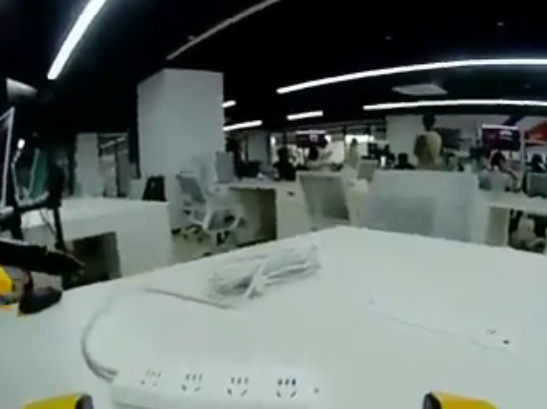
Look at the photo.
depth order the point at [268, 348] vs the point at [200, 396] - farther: The point at [268, 348]
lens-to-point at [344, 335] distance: 44cm
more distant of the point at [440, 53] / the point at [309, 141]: The point at [309, 141]
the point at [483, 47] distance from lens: 359cm
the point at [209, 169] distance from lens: 393cm
